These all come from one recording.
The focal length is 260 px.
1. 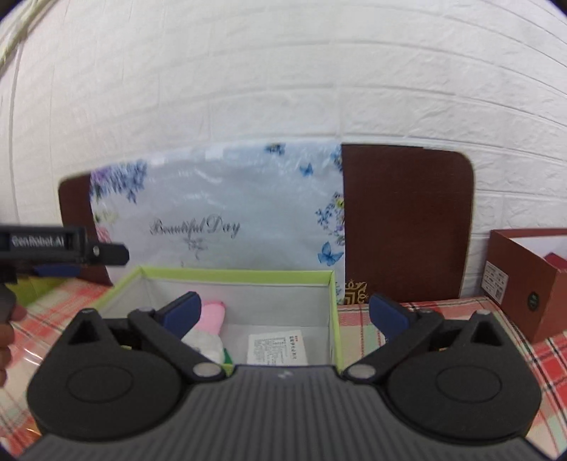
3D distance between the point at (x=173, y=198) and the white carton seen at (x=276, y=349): 27.9cm.
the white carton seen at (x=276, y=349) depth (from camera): 27.7cm.
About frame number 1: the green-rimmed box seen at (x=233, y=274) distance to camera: 32.4cm.
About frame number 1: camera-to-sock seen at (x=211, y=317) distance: 31.6cm.
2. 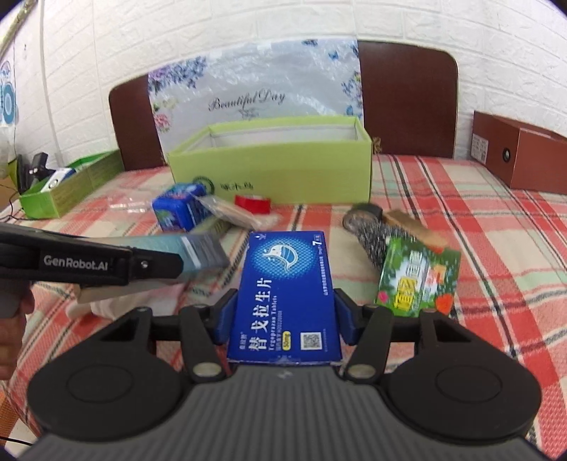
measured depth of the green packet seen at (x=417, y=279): 17.6cm.
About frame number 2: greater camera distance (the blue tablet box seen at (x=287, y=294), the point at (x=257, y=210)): The point at (x=257, y=210).
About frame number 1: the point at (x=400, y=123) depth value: 33.8cm.
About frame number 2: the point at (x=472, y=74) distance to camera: 37.9cm.
